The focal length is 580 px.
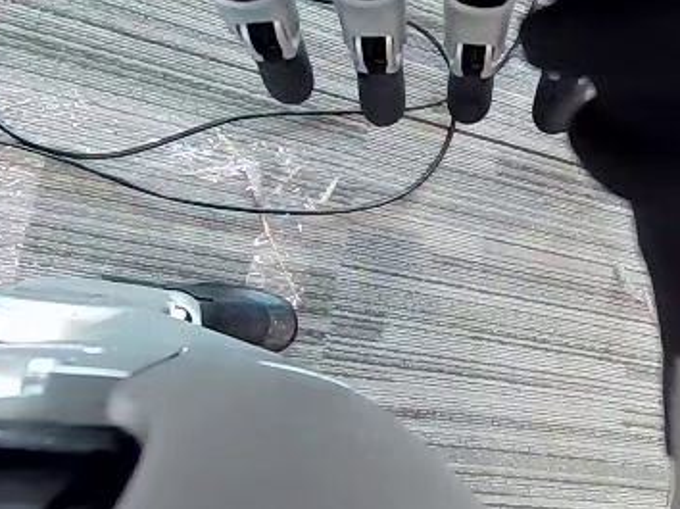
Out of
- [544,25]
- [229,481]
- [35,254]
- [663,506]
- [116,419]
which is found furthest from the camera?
[663,506]

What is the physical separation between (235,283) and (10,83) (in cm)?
26.2

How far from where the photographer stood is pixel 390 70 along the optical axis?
0.587 ft

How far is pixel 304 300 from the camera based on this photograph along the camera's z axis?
608 millimetres

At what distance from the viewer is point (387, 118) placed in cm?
21.0

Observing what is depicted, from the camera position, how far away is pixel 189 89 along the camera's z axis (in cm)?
58.6

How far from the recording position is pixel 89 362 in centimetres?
23.4

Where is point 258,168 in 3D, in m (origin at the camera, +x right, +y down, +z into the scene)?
(-0.080, -0.088, 0.597)

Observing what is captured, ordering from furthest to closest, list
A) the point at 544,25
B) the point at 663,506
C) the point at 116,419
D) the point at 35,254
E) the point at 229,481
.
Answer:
the point at 663,506
the point at 35,254
the point at 116,419
the point at 229,481
the point at 544,25

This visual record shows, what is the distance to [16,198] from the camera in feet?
1.872

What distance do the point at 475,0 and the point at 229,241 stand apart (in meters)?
0.475

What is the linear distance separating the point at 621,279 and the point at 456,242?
220mm

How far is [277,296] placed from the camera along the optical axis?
1.977 ft

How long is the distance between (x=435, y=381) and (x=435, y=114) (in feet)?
0.956

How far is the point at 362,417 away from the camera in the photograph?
14.0 centimetres

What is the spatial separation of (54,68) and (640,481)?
76.6 centimetres

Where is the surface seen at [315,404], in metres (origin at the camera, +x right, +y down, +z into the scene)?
(-0.005, 0.033, 0.135)

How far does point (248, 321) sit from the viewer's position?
55.9 centimetres

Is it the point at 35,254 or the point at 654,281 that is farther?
the point at 35,254

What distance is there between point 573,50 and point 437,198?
0.577 metres

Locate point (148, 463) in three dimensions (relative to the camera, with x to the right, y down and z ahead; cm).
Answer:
(-4.5, 5.1, 15.9)

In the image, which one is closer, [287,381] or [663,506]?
[287,381]

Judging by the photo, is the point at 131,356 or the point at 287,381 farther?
the point at 131,356
